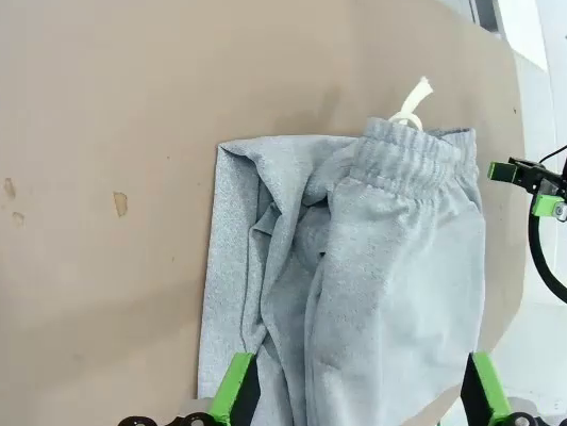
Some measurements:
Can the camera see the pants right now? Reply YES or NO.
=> YES
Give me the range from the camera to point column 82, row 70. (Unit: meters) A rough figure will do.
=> Around 0.16 m
